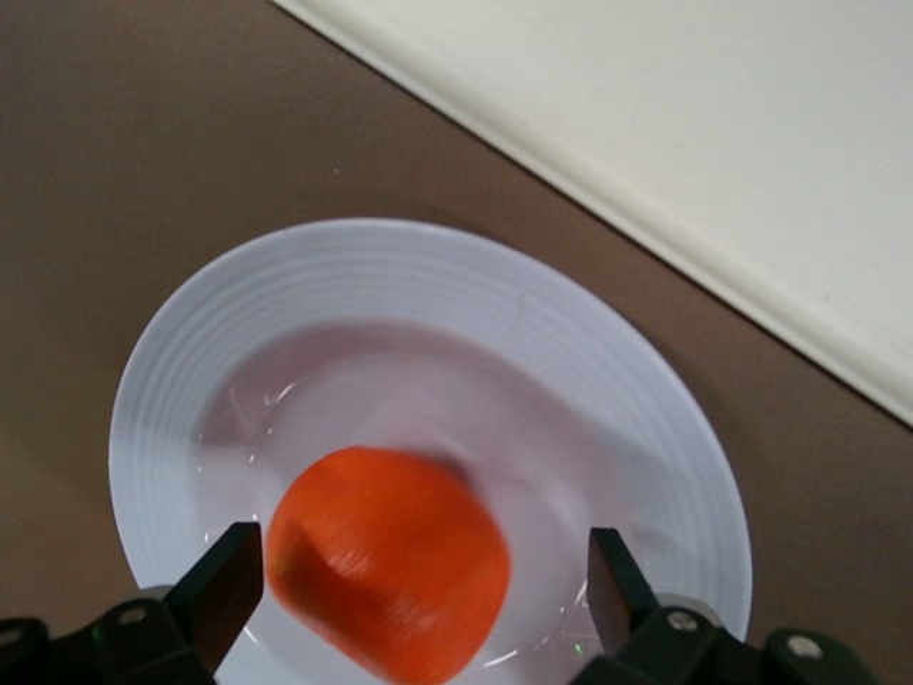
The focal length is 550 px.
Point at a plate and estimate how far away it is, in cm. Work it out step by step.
Pixel: (427, 270)
Edge pixels: (131, 355), (749, 551)
Size in the image = √((749 − 131)² + (551 − 355)²) = 648 px
Physical size ≈ 20.6 cm
Distance = focal length × physical size / size in the image = 550 × 20.6 / 648 = 17.5 cm
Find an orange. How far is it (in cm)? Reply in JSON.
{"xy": [387, 577], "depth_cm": 14.9}
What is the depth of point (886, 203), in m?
0.145
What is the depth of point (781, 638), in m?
0.099
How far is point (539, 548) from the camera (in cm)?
19.4
